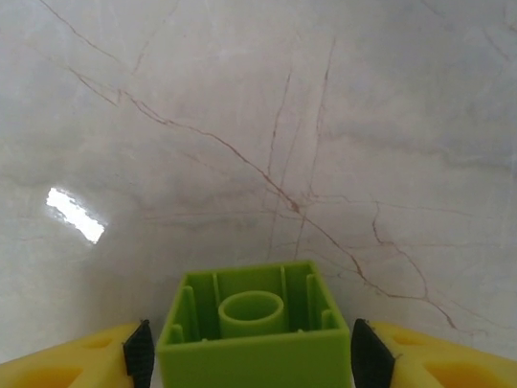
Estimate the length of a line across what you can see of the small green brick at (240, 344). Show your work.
Actual size: about 3.1 cm
Edges: (158, 344), (348, 344)
Apparent size = 348 - 158 = 190 px
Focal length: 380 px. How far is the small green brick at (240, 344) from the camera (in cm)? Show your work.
Depth = focal length * actual size / apparent size = 380 * 3.1 / 190 = 6.2 cm
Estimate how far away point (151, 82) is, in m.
0.081
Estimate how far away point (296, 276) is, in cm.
8.6
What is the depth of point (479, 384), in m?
0.066
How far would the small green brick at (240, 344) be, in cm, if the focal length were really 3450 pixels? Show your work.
Depth = focal length * actual size / apparent size = 3450 * 3.1 / 190 = 56.3 cm
